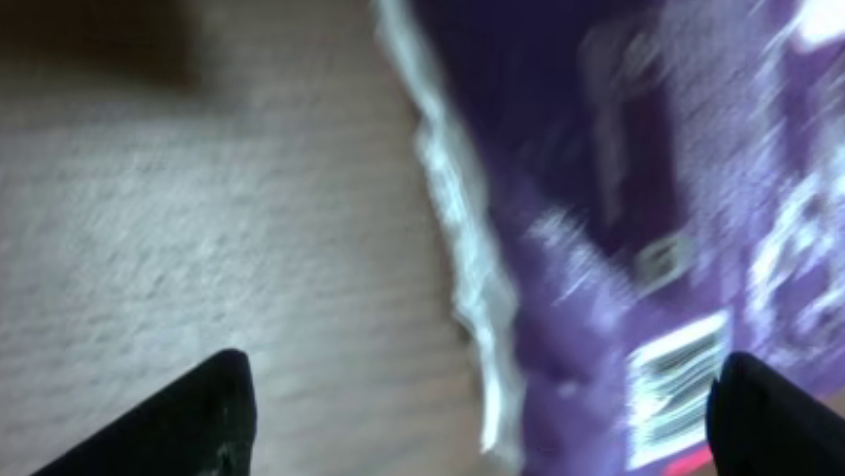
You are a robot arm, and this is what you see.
### Fingertips to the barcode at 678,360, what's the distance? No need to be exact.
0.04 meters

